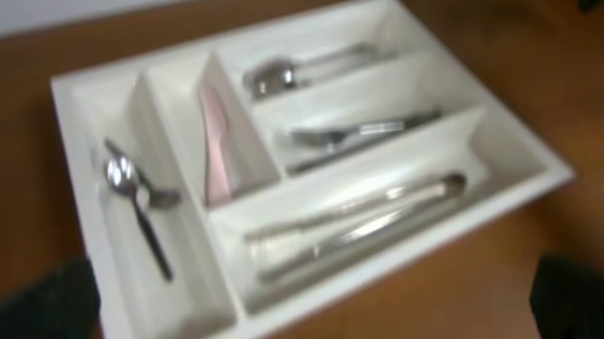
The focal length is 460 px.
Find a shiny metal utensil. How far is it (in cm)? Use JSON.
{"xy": [381, 223], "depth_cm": 45.2}
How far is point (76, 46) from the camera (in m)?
0.596
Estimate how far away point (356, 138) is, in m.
0.518
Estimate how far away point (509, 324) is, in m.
0.397
